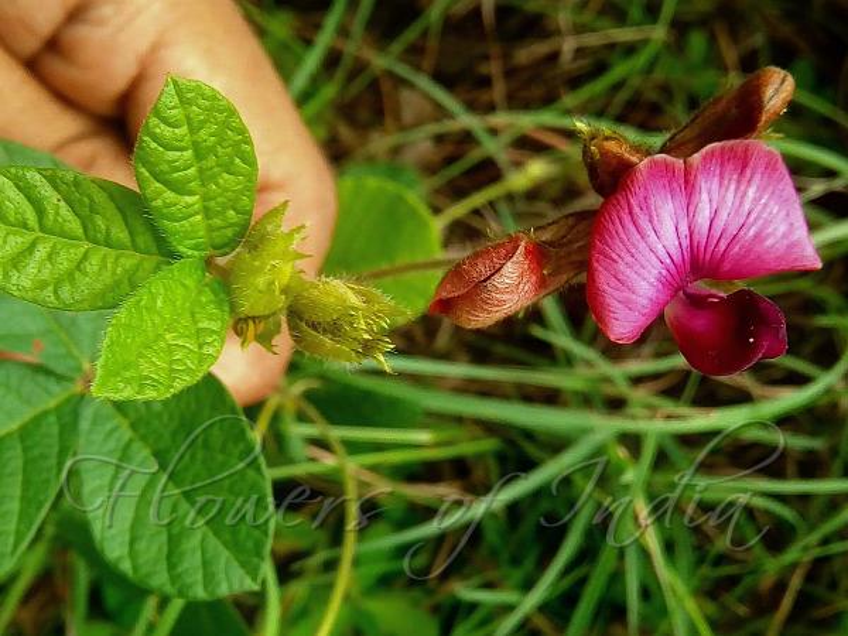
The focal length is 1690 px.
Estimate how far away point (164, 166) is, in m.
0.161
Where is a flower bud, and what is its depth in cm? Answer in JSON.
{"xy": [513, 272], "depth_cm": 16.4}
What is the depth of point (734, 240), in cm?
16.1
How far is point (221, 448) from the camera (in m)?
0.184
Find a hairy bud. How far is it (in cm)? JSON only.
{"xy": [341, 320], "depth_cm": 16.7}
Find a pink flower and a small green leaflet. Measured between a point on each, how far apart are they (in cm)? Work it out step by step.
Pink flower: pixel (697, 248), depth: about 16.3 cm
Small green leaflet: pixel (177, 492), depth: about 18.7 cm
Difference in the image plane: about 6.0 cm
Depth difference = 18.7 - 16.3 = 2.4 cm
Distance = sqrt(difference in the image plane^2 + depth difference^2) = sqrt(6.0^2 + 2.4^2) = 6.5 cm
